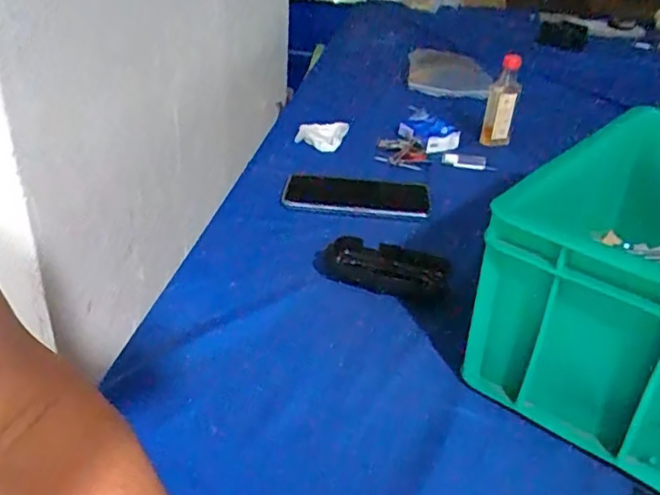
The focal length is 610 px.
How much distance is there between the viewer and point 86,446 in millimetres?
295

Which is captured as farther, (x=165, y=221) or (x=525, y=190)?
(x=165, y=221)

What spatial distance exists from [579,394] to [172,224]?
0.950 metres

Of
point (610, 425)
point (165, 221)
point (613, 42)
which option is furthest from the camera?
point (613, 42)

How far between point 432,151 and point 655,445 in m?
0.507

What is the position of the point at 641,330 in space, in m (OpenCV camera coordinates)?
(0.179, 0.048, 0.357)

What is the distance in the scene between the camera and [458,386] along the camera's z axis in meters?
0.447

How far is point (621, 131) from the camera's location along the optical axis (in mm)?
541

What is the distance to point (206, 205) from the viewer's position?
136.3 centimetres

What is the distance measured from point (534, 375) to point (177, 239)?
93.9 cm

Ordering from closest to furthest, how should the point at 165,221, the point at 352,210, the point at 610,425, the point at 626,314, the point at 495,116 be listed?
the point at 626,314 → the point at 610,425 → the point at 352,210 → the point at 495,116 → the point at 165,221

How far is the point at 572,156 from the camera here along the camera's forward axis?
0.496m

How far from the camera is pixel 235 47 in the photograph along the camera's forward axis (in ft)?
3.825

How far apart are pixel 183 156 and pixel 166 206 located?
0.498ft

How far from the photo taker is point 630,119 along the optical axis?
1.813 feet

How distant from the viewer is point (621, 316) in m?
0.358

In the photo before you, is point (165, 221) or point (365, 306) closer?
point (365, 306)

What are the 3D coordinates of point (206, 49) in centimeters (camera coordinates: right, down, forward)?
(-23.8, -38.3, 116.3)

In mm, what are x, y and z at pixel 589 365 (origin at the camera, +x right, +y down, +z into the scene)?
(167, 76, 397)

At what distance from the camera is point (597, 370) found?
0.395 metres

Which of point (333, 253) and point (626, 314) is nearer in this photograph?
point (626, 314)

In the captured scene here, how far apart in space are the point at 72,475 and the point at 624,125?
1.688ft

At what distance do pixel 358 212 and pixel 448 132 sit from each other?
9.22 inches
